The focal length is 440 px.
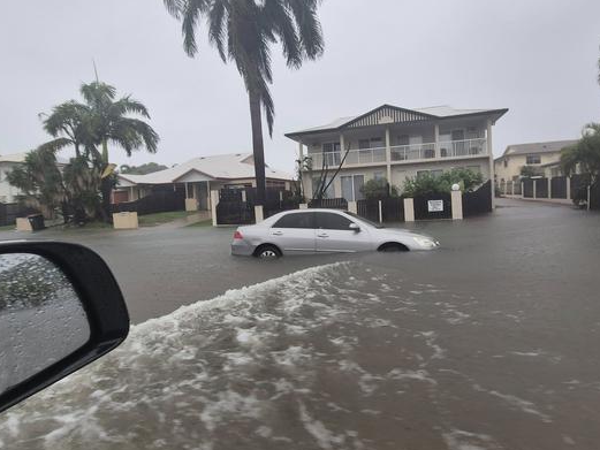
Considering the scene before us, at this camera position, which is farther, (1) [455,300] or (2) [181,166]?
(2) [181,166]

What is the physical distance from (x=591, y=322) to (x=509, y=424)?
2.64 meters

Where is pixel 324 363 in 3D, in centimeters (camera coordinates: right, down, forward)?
(22, 123, 396)

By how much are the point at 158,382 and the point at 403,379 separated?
6.53ft

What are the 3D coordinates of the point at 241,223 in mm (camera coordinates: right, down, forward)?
(-3126, -85, 23798)

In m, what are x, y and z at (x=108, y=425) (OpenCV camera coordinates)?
(-1.25, 1.32, 3.05)

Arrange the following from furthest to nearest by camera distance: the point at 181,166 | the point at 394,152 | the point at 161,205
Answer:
1. the point at 181,166
2. the point at 161,205
3. the point at 394,152

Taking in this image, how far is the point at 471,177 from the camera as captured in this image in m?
25.0

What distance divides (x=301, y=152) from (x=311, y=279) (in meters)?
24.7

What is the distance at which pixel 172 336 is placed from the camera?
4.95 metres

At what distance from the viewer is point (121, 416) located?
3.17 meters

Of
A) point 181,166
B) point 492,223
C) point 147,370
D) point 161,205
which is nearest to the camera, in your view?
point 147,370

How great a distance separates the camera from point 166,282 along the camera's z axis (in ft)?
28.2

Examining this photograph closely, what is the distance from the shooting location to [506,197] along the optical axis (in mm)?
49166

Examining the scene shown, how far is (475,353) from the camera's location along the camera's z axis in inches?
156

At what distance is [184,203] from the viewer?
40.2 m

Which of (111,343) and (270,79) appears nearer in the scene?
(111,343)

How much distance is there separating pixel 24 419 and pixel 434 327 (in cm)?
372

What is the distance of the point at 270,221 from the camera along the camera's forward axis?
1057 centimetres

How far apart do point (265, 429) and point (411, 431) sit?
93 centimetres

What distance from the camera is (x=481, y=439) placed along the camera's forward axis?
262 centimetres

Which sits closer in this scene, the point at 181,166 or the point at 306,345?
the point at 306,345

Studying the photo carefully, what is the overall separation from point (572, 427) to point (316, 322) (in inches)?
116
